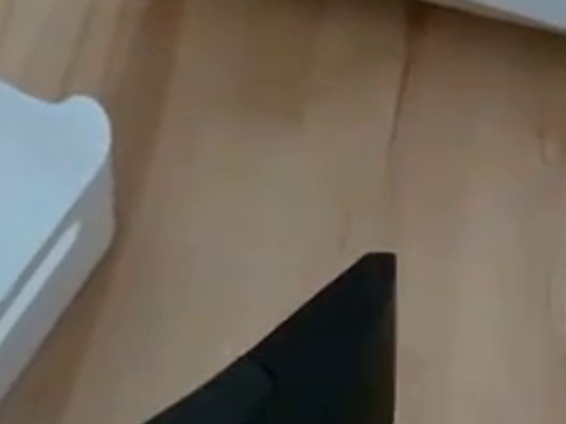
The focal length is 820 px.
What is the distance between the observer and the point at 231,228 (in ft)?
1.283

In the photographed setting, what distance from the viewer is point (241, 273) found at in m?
0.383

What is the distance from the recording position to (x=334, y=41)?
1.425 feet

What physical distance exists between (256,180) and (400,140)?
7.5 cm

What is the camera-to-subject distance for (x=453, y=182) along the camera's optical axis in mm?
403

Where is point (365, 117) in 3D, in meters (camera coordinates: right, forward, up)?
(0.043, 0.417, 0.049)

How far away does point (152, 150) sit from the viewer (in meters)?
0.406

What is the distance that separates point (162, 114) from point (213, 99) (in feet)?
0.084

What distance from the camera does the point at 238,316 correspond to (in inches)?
14.75

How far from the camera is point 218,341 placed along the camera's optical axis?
1.213 ft

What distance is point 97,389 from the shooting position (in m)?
0.362

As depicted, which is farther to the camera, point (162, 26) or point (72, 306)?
point (162, 26)

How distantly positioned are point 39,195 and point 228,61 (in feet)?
0.372

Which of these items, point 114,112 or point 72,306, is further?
point 114,112

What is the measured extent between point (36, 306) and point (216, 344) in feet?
0.257

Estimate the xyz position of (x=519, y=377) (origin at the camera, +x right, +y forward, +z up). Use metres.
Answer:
(0.108, 0.366, -0.076)

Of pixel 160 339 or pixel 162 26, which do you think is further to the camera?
pixel 162 26

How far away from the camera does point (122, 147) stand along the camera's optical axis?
406 millimetres

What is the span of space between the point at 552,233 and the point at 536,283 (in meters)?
0.028

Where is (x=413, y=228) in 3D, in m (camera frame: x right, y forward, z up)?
(0.063, 0.393, -0.008)
